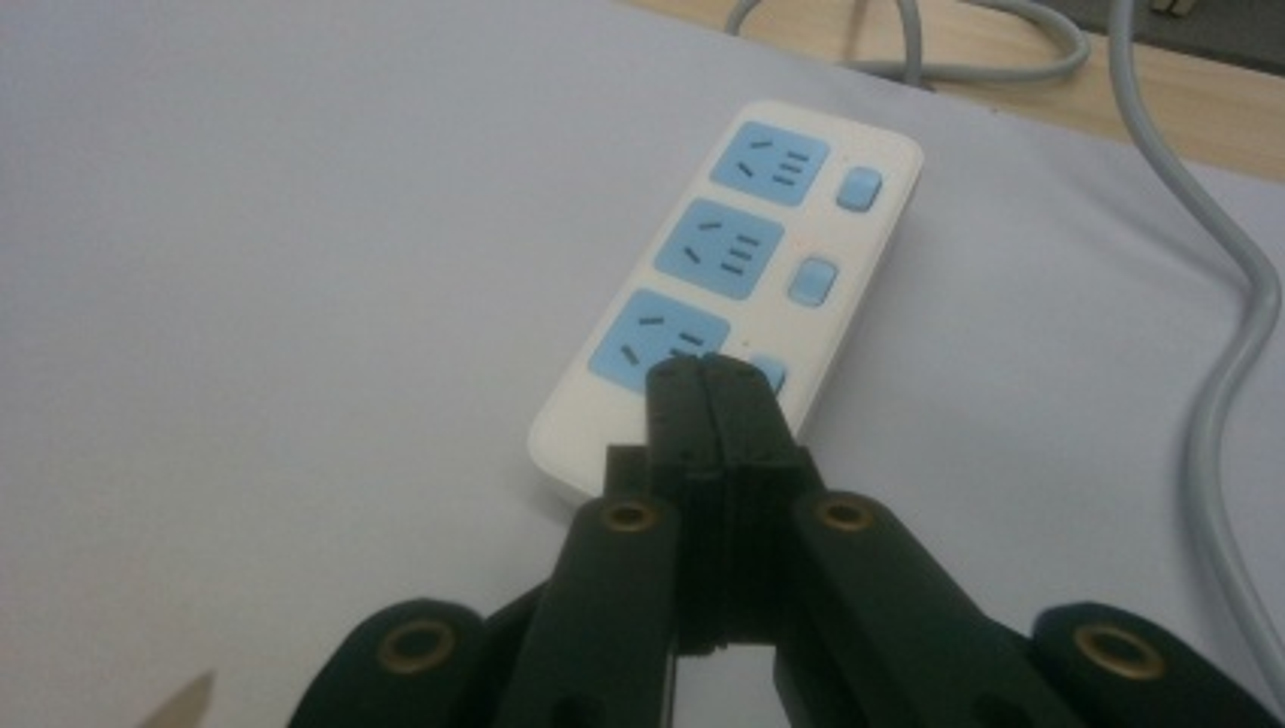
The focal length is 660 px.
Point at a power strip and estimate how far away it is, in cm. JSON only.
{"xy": [747, 283], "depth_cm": 20.9}
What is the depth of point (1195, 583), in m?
0.19
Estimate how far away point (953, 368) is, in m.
0.23
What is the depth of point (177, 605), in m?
0.21
